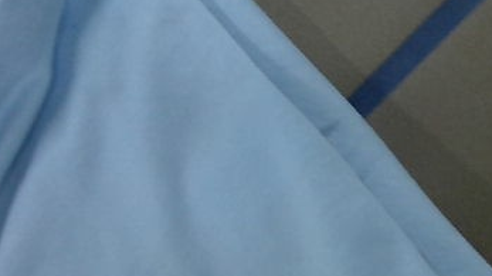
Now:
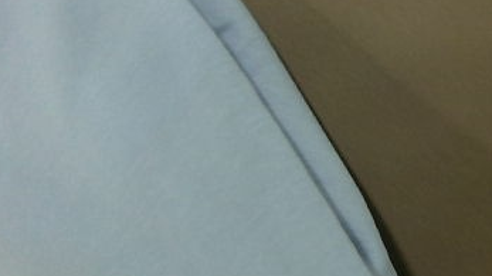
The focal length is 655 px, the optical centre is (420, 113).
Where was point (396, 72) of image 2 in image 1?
out of view
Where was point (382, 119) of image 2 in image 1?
out of view
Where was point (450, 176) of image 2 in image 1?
out of view
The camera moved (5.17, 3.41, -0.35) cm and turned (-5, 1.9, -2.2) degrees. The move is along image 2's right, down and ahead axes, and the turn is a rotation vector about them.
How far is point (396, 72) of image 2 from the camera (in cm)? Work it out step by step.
Match in image 1: out of view, so can't triangulate
Depth ≈ 21.4 cm
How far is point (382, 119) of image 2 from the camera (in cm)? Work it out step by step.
Match in image 1: out of view, so can't triangulate
Depth ≈ 21.3 cm
